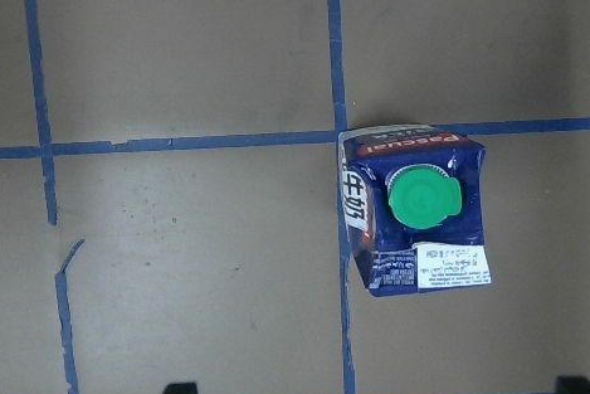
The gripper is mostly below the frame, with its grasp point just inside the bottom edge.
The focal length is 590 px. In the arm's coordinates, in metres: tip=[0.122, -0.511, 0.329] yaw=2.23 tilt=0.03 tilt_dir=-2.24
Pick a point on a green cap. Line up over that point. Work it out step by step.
Green cap: pixel (423, 197)
Spot straight below the gripper: (353, 253)
Error right in the picture ~ 0.034 m
Error up in the picture ~ 0.038 m
Picture right, in the arm's axes = (cos(yaw), sin(yaw)) = (cos(2.23), sin(2.23)) = (-0.612, 0.790)
Picture up, in the arm's axes = (-sin(yaw), cos(yaw)) = (-0.790, -0.612)
Move = error right * picture right + error up * picture up = 0.034 * (-0.612, 0.790) + 0.038 * (-0.790, -0.612) = (-0.051, 0.004) m
Goal = tip + move = (0.122, -0.511) + (-0.051, 0.004) = (0.071, -0.507) m
Length of the move = sqrt((-0.051)**2 + 0.004**2) = 0.051 m
Lined up before the move (within 0.02 m)? 0.051 >= 0.02, so no
